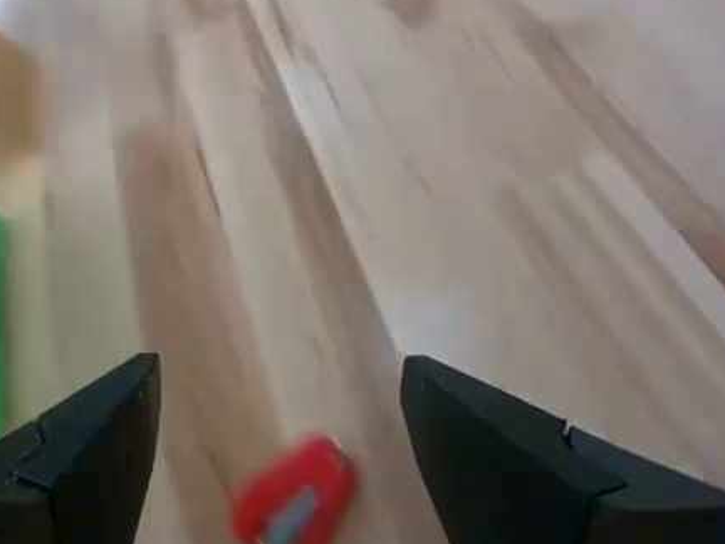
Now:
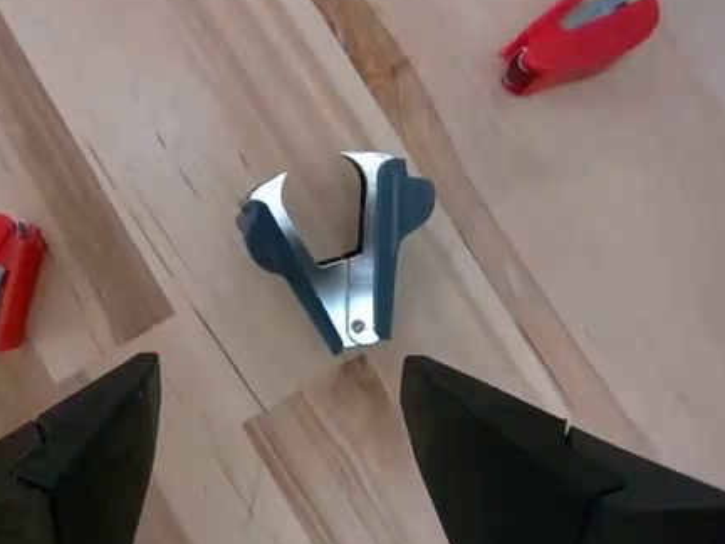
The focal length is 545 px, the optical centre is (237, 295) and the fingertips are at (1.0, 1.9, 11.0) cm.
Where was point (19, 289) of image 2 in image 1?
[323, 521]
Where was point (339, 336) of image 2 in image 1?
out of view
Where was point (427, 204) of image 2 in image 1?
out of view
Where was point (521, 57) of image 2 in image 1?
out of view
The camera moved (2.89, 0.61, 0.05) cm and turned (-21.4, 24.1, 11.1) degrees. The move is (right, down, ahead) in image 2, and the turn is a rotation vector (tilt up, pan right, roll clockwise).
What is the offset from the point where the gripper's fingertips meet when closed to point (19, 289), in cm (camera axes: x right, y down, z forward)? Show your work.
In image 1: (323, 521)
Lens distortion: small
With the camera's turn undone = (323, 521) rotated by (21.4, -24.1, -11.1) degrees = (111, 308)
Parallax in x = 111 - 19 = 92 px
Pixels from centre = 111 - 237 = -126 px
Depth = (focal length * move right - pixels from centre * move ahead) / parallax = (545 * 2.89 - (-126) * 0.05) / 92 = (1575.05 - (-6.3)) / 92 = 1581.35 / 92 = 17.2 cm
Right of the camera = (x - centre x) * depth / focal length = (19 - 237) * 17.2 / 545 = -6.9 cm
Down from the camera = (y - centre y) * depth / focal length = (289 - 295) * 17.2 / 545 = -0.2 cm
Offset = (right, down, depth) - fingertips = (-6.9, -0.2, 17.2) - (1.0, 1.9, 11.0) = (-7.9, -2.1, 6.2) cm
Between the fingers? no
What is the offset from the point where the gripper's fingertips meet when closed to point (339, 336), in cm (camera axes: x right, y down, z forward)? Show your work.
In image 1: out of view, so can't triangulate
Depth by eye ≈ 15.8 cm
Right of the camera = (x - centre x) * depth / focal length = (339 - 237) * 15.8 / 545 = 3.0 cm
Down from the camera = (y - centre y) * depth / focal length = (336 - 295) * 15.8 / 545 = 1.2 cm
Offset = (right, down, depth) - fingertips = (3.0, 1.2, 15.8) - (1.0, 1.9, 11.0) = (2.0, -0.7, 4.8) cm
Between the fingers? no
